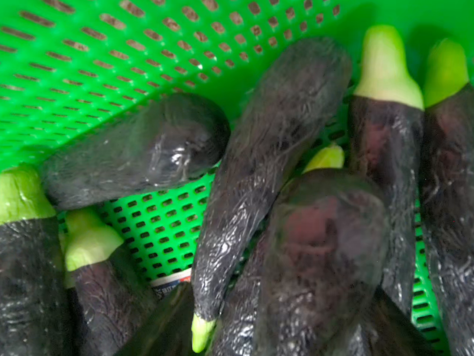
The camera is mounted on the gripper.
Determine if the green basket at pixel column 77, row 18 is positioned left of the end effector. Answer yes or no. yes
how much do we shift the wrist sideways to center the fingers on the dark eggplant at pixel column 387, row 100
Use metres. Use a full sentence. The horizontal offset in the image from the tool tip to the dark eggplant at pixel column 387, row 100 is 0.041 metres right.
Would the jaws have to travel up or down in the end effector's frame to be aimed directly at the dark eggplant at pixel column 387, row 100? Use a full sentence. For pointing at the dark eggplant at pixel column 387, row 100, the required vertical shift in the gripper's frame is up.
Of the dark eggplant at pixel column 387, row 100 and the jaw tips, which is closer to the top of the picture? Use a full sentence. The dark eggplant at pixel column 387, row 100 is closer to the top edge than the jaw tips.
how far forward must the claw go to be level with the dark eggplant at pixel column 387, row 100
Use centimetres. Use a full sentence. Counting only the direction the gripper points, the dark eggplant at pixel column 387, row 100 is ahead of the jaw tips by 2.7 centimetres.
